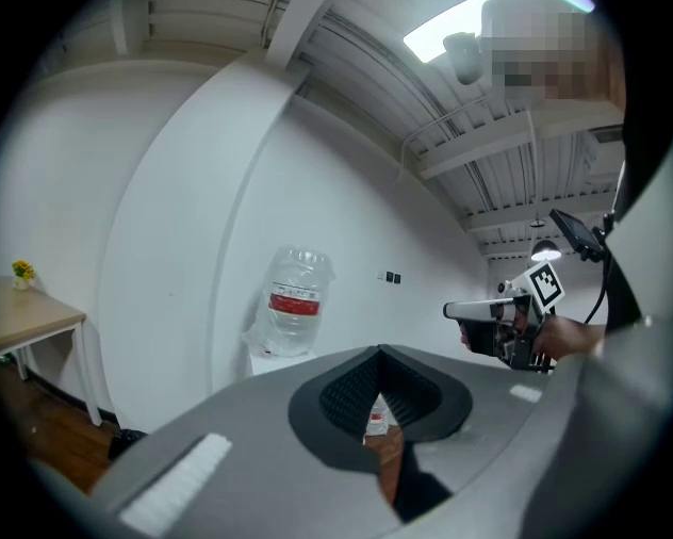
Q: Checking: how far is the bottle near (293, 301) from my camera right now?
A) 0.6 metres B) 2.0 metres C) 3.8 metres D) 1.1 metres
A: A
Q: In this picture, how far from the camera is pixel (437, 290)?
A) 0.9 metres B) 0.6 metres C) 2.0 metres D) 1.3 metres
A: C
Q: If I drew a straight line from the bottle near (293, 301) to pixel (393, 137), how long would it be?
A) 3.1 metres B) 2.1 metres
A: B
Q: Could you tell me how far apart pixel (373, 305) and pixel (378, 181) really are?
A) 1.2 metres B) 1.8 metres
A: A
